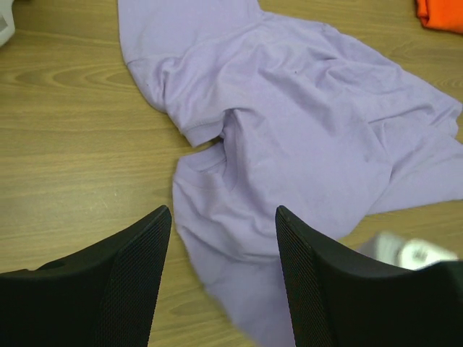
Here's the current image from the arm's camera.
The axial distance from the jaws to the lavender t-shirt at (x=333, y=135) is 24.7 centimeters.
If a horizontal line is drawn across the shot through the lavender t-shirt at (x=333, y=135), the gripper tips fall below it.
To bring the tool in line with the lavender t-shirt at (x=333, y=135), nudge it right.
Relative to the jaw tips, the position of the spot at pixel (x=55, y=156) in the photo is higher.
